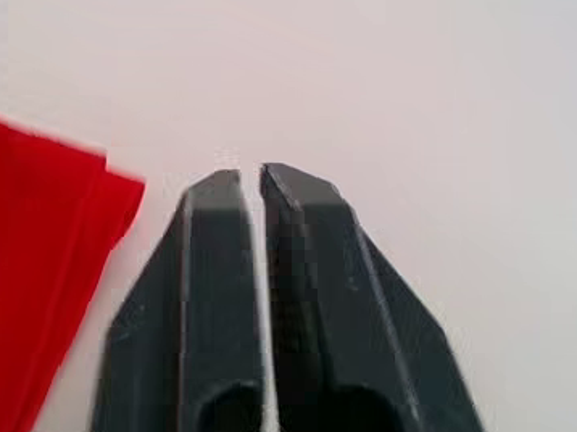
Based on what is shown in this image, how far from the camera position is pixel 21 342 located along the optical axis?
4.54 inches

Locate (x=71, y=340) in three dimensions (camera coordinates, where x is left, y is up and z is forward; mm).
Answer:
(41, -24, 118)

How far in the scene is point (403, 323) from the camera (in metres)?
0.068

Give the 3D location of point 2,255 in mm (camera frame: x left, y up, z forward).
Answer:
(58, -8, 124)

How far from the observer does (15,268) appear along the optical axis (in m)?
0.123

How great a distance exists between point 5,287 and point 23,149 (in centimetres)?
3.5

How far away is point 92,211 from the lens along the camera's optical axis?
134 mm

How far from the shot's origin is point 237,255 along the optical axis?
0.069 m

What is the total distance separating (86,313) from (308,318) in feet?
0.230

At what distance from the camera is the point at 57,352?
11.6 cm

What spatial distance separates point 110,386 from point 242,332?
0.013m

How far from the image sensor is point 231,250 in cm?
7.0

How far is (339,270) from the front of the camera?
69mm

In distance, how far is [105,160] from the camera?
0.143 metres

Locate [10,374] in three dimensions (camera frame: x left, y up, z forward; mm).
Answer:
(50, -29, 111)
